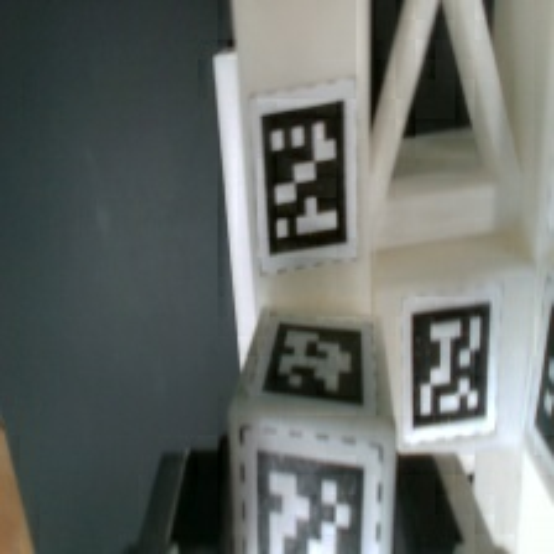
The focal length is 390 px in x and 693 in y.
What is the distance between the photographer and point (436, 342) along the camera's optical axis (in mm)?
105

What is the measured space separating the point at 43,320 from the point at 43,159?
5.3 cm

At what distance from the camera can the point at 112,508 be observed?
244 millimetres

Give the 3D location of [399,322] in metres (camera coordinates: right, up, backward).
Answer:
(0.032, -0.008, -0.105)

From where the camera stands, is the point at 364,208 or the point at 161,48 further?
the point at 161,48

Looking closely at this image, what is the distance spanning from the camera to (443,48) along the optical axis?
181mm

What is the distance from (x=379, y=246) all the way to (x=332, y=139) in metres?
0.025

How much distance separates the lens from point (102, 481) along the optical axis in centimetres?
24.0

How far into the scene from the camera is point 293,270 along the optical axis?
10.3 cm

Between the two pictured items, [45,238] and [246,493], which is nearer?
[246,493]

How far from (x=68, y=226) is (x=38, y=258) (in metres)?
0.021

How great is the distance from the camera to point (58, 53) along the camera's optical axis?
190 mm

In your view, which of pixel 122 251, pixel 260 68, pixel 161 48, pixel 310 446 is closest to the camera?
pixel 310 446

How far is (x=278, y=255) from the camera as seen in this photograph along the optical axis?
0.334 feet

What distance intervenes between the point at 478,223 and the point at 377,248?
1.07 inches

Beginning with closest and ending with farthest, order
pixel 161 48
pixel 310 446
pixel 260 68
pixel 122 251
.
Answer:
pixel 310 446 → pixel 260 68 → pixel 161 48 → pixel 122 251

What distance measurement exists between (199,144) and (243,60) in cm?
10.9

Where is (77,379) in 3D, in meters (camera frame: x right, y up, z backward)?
(-0.117, -0.035, -0.227)

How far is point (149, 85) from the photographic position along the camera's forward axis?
191 mm

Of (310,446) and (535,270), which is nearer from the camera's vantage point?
(310,446)

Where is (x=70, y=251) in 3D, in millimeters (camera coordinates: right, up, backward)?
(-113, 6, -210)

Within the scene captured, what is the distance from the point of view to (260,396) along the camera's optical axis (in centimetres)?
7.2
